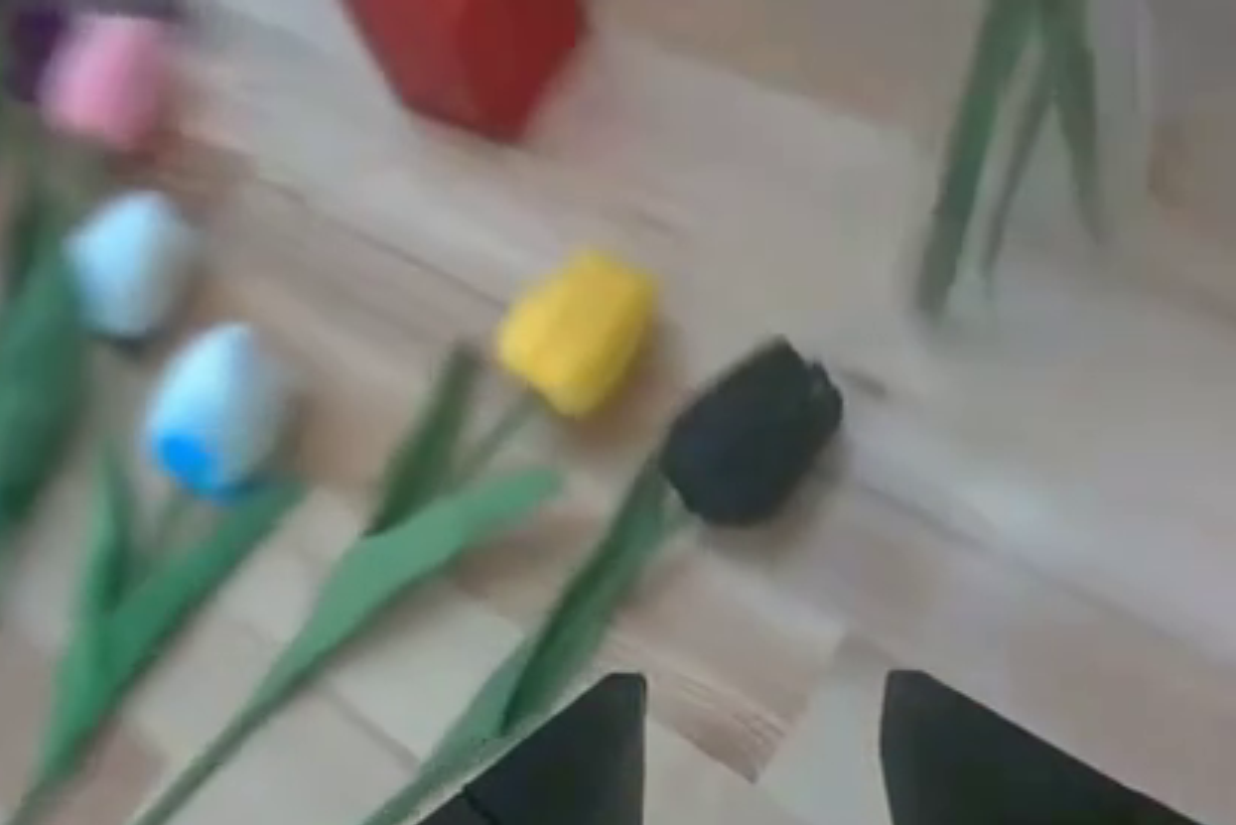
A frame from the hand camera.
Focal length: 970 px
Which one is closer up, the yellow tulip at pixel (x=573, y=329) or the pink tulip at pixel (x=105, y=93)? yellow tulip
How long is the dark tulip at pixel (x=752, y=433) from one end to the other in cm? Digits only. 4.5
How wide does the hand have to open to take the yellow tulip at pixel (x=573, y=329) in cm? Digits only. 4.1
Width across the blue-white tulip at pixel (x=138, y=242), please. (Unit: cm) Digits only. 3.6
